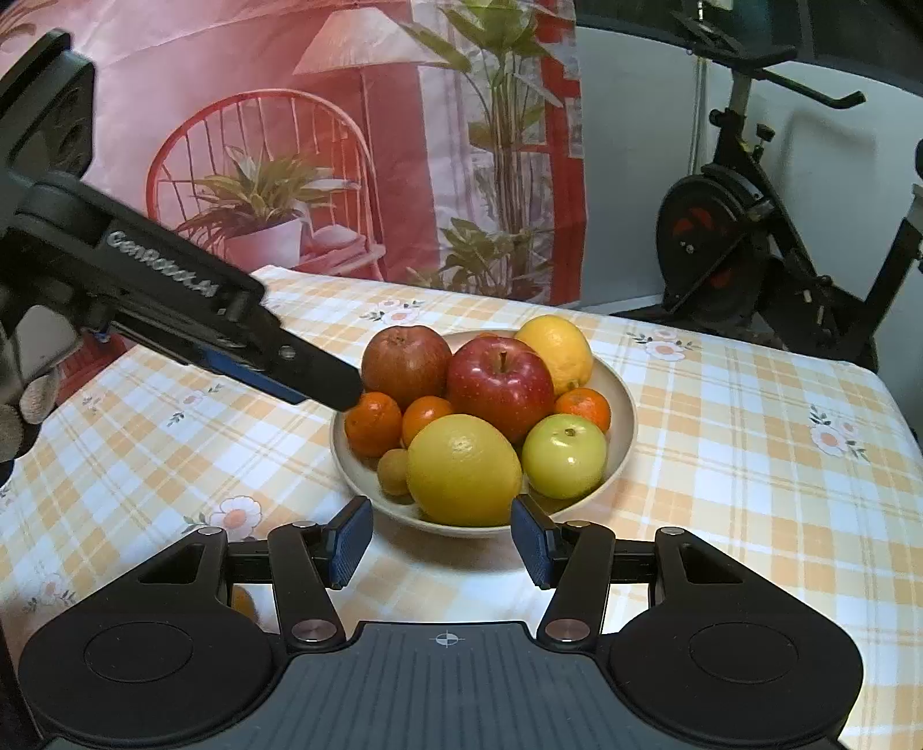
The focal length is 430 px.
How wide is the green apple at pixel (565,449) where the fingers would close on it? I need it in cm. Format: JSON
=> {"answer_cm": 4.4}
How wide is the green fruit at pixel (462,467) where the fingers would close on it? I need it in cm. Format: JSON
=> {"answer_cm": 5.7}
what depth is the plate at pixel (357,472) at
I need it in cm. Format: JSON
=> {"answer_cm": 25.6}
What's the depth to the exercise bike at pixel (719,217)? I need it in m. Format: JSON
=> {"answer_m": 0.929}
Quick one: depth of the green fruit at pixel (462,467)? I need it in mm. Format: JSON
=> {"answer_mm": 205}
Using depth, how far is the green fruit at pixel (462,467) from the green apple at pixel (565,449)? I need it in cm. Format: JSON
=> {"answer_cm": 5.4}
